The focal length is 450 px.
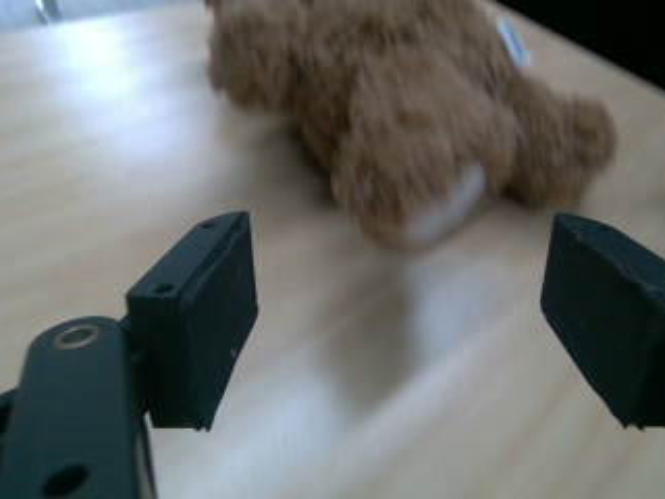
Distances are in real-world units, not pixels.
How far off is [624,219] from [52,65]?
446 mm

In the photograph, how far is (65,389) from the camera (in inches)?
2.46

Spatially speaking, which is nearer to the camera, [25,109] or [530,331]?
[530,331]

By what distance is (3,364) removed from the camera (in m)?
0.212

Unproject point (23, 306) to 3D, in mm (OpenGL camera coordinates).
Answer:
(-149, -28, -231)

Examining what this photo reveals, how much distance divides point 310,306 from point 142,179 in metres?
0.140

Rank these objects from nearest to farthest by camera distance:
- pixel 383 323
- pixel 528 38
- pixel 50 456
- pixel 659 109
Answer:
pixel 50 456, pixel 383 323, pixel 659 109, pixel 528 38

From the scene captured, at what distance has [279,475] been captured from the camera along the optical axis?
188 mm

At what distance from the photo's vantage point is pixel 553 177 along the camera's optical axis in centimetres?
27.3

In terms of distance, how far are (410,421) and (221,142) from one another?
0.225m

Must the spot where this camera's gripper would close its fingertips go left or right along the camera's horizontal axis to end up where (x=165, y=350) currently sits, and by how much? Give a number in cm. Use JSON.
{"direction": "left", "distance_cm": 4.1}

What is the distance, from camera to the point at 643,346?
0.069m

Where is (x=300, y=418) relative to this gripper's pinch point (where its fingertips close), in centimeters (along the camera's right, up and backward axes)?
(-2.8, -8.0, -9.6)

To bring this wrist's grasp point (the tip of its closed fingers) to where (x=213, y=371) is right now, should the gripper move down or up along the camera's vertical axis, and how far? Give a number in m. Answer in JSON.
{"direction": "down", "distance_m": 0.026}

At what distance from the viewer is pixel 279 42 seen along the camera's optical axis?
9.59 inches

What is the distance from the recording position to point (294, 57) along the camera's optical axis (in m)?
0.246

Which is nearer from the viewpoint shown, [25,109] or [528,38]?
[25,109]

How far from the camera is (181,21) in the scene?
43.3cm

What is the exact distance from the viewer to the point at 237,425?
7.88 inches

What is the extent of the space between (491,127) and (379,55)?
6.9 cm

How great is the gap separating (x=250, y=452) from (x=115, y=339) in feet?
0.462

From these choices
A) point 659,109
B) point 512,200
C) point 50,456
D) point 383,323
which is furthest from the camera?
point 659,109

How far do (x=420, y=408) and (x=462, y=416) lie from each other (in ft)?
0.066

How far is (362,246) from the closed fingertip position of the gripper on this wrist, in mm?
165

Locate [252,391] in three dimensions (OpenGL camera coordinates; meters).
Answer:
(-0.036, -0.065, -0.211)

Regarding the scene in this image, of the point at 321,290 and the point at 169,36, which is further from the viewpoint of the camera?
the point at 169,36

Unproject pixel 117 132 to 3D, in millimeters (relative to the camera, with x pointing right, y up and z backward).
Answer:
(-146, 81, -322)
